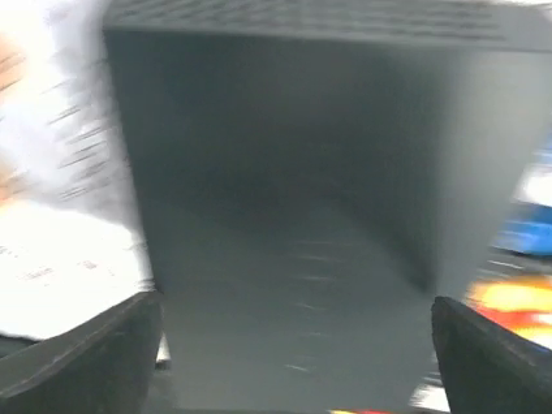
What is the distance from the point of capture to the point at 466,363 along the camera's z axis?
116mm

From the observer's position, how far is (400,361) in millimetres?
180

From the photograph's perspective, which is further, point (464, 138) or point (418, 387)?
point (418, 387)

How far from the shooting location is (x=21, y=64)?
0.123 meters

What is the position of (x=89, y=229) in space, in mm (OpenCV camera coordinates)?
(-58, 7, 162)

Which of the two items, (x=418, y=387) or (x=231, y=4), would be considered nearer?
(x=231, y=4)

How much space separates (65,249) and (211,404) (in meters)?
0.087

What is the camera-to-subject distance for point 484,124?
10.6 centimetres

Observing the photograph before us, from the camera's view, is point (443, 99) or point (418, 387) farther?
point (418, 387)

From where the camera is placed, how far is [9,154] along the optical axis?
0.454ft

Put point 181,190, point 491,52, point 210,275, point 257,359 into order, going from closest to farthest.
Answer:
point 491,52 → point 181,190 → point 210,275 → point 257,359

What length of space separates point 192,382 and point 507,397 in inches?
5.00

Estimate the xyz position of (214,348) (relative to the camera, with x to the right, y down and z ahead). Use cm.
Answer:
(-2.1, 4.8, 17.2)

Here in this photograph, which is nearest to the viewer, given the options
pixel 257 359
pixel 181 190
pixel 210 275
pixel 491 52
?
pixel 491 52

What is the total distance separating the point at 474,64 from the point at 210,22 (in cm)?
5.0

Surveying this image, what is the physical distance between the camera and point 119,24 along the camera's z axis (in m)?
0.095

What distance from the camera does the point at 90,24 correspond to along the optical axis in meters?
0.119

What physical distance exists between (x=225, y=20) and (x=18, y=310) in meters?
0.136

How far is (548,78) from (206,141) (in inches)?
2.73

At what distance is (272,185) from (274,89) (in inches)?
0.96

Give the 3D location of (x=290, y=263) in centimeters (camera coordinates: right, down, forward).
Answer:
(0.4, 1.6, 13.9)

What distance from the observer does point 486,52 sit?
95 millimetres

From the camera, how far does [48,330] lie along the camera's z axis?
0.191 meters
